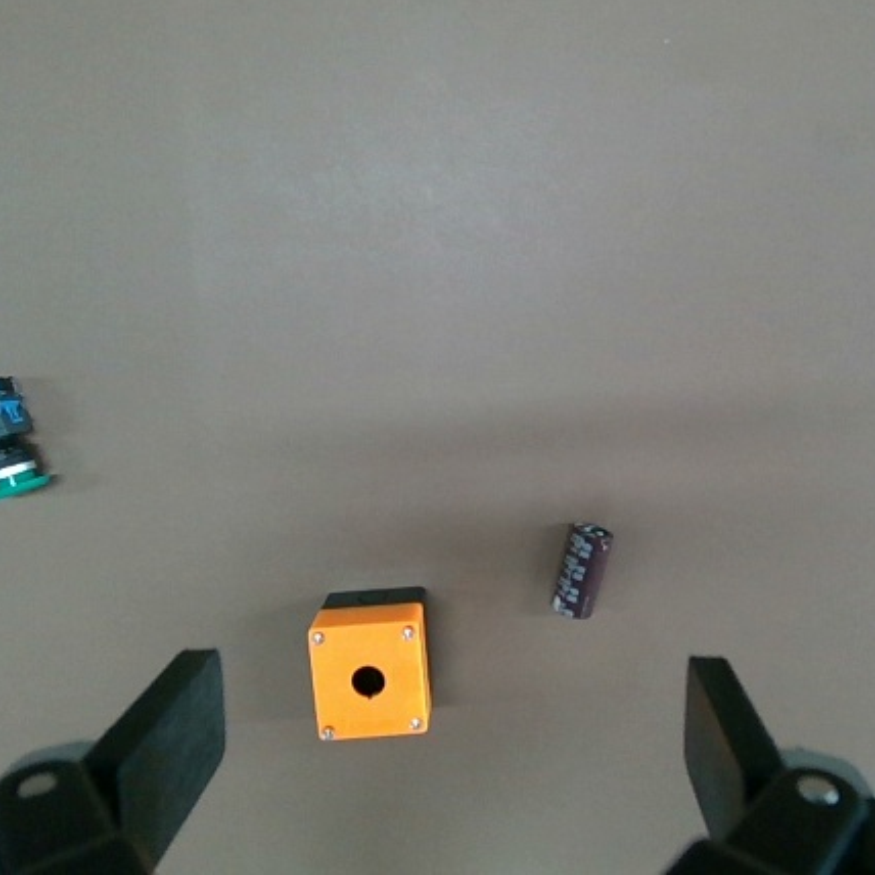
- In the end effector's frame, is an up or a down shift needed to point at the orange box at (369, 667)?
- down
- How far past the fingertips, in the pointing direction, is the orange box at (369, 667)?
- 13.5 inches
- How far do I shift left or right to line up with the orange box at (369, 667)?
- left: 3.2 inches
